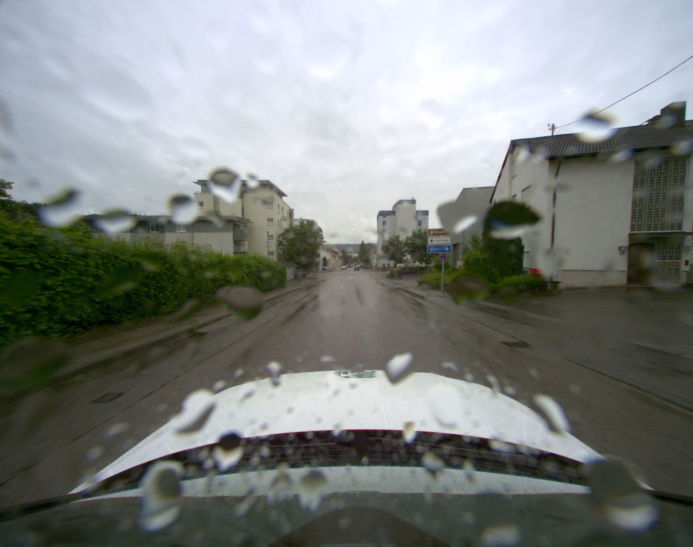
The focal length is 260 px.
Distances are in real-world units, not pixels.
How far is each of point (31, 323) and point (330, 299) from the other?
10.6 m

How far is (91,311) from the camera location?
5.97m

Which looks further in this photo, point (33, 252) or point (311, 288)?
point (311, 288)

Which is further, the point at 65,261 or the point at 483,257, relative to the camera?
the point at 483,257

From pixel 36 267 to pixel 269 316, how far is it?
542cm

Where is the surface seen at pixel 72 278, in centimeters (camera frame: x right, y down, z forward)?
(-596, 14, 555)

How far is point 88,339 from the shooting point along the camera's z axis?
5.77 m

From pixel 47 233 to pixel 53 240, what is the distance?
274mm

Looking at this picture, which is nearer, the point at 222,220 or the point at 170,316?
the point at 170,316

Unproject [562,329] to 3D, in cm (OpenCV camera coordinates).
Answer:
(503, 135, 617)

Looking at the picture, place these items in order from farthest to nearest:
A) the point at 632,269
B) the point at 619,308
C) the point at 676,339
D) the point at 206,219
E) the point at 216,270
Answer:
the point at 206,219, the point at 632,269, the point at 216,270, the point at 619,308, the point at 676,339

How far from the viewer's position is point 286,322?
25.7 feet

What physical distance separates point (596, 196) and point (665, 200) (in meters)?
2.83

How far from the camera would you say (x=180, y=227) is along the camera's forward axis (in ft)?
116

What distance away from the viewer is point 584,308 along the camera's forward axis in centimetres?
870

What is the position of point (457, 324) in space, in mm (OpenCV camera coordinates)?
(3019, 1495, 7411)

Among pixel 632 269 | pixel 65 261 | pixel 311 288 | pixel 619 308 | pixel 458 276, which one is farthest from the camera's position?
pixel 311 288

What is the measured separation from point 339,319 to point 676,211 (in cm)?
1723

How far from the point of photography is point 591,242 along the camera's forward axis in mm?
13484

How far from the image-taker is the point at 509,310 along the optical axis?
366 inches

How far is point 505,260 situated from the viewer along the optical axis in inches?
597

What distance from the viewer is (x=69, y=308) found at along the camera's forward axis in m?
5.48

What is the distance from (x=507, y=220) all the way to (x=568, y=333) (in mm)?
11153
